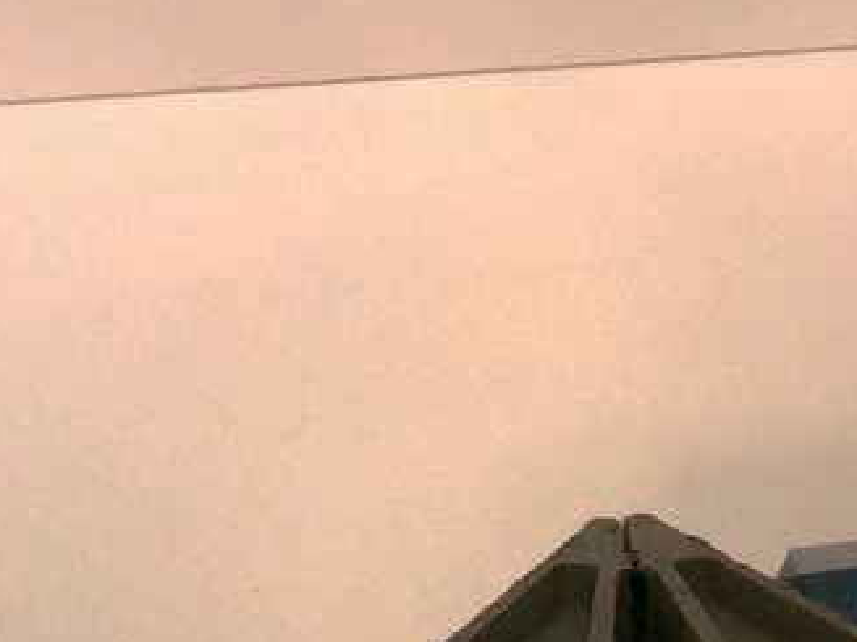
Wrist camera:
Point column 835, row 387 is 0 centimeters above the tabletop.
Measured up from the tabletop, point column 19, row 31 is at 4 centimeters.
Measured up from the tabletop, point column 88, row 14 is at 5 centimeters.
